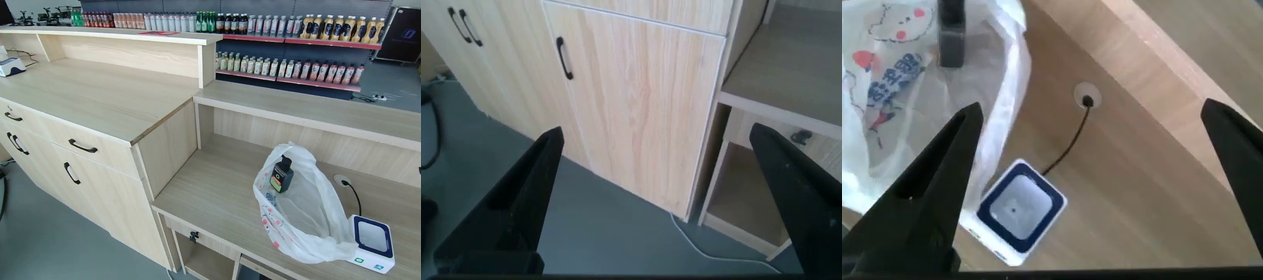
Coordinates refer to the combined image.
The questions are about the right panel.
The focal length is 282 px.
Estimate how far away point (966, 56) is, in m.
0.45
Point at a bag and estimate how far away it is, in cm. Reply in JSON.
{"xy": [871, 125], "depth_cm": 38.2}
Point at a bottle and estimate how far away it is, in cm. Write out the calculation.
Position in the image: (951, 23)
Endpoints: (939, 23), (965, 22)
Size in pixels = √((965 − 939)² + (23 − 22)²) = 26 px
Physical size ≈ 3.2 cm
Depth = focal length × physical size / size in pixels = 282 × 3.2 / 26 = 34.7 cm
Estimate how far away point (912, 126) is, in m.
0.40
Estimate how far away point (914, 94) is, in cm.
41.6
